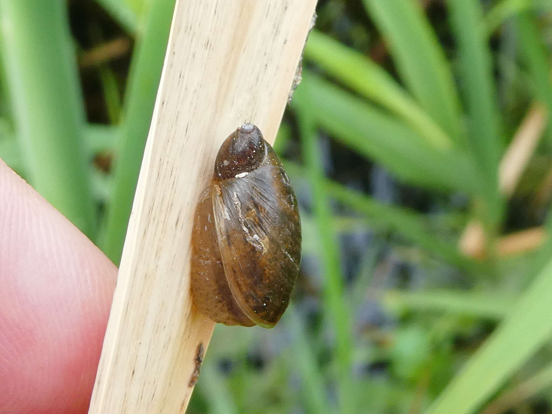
Find the distance between the snail shell at pixel (x=246, y=234) and the surface at (x=231, y=291). Reply in plain English. Measured point to point, the snail shell at pixel (x=246, y=234) and the surface at (x=231, y=291) are 4 mm apart.
Range to the surface at (x=35, y=219)? Reply in plain English. From the viewpoint of this photo, the surface at (x=35, y=219) is 46 mm away.
What's the distance from my viewpoint to the snail shell at pixel (x=246, y=234)? Reply in plain English. From the lens, the snail shell at pixel (x=246, y=234) is about 40 mm away.
If I'm looking through this camera, how far away is the surface at (x=231, y=291)? Reply in plain English. From the lens, the surface at (x=231, y=291) is about 41 mm away.
Does the surface at (x=37, y=291) sit beyond the 80 mm mark from the camera? Return a boolean. false
Tell me how far into the scene the surface at (x=155, y=15) sits, measured from the camera. Reply in plain English. The range from the camera to the surface at (x=155, y=15) is 36 mm.
